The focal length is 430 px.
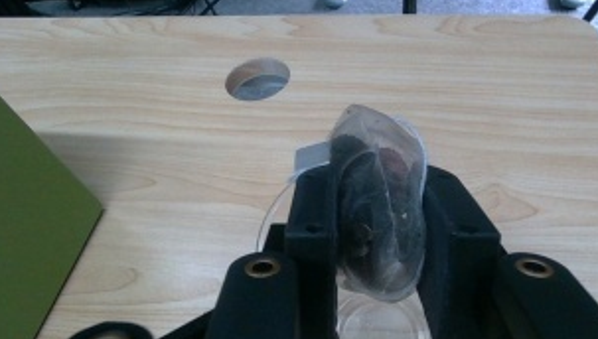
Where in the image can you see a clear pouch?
(375,209)

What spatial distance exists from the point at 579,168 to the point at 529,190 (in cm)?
3.4

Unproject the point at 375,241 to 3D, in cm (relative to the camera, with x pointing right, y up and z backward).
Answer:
(1.6, -1.5, -8.9)

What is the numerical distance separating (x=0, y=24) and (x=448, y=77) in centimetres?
43.8

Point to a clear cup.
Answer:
(381, 338)

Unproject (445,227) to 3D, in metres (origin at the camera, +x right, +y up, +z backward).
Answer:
(0.027, -0.011, -0.077)

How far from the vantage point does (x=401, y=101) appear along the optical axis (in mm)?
292

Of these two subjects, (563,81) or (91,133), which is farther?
(91,133)

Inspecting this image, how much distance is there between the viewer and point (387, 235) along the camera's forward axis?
8.8 centimetres

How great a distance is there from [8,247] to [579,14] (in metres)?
1.429

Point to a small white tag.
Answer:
[310,156]

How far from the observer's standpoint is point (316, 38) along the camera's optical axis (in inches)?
13.93

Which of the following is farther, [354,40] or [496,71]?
[354,40]

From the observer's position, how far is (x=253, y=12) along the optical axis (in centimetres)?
153.6

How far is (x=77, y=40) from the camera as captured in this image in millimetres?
410

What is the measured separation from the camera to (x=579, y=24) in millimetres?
313

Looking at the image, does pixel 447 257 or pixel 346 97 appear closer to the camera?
pixel 447 257

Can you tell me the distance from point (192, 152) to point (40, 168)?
0.091 metres

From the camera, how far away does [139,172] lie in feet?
0.957

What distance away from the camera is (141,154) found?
302 millimetres
